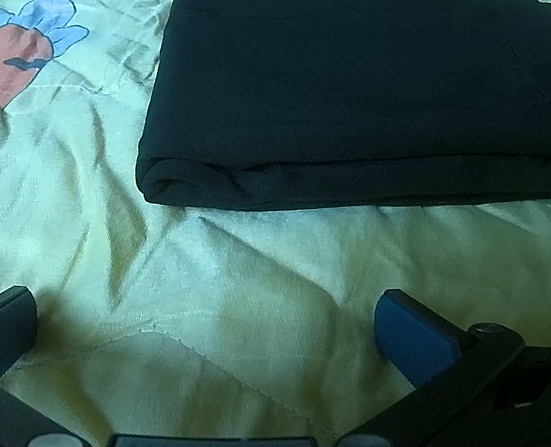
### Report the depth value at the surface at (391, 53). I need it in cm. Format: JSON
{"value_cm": 22.9}

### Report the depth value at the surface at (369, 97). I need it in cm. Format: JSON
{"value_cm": 19.7}

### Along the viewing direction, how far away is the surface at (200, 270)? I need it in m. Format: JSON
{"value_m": 0.157}

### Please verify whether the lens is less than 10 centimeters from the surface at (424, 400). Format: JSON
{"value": true}

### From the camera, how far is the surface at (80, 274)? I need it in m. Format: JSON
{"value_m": 0.151}

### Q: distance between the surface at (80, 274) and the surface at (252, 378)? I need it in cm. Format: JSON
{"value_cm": 6.1}

